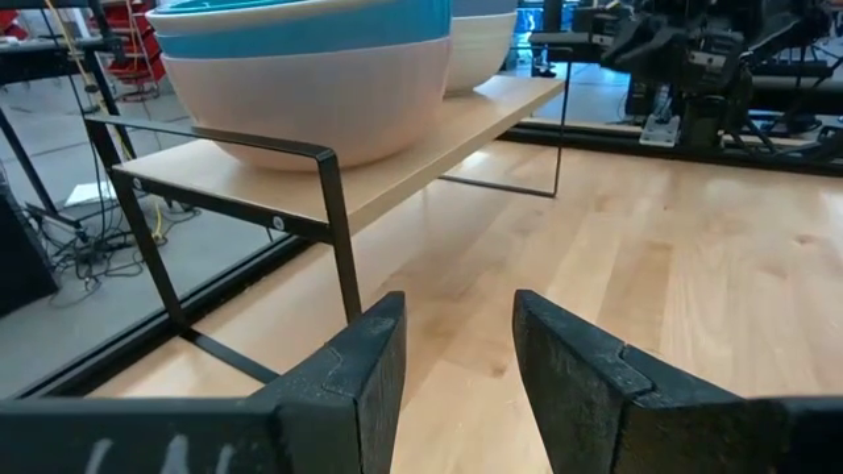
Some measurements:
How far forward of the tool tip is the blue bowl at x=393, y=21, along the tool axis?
13.2 centimeters
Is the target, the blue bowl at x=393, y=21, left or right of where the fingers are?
Left
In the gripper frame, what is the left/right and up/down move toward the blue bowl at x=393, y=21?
Left 2.6 centimeters / up 8.5 centimeters
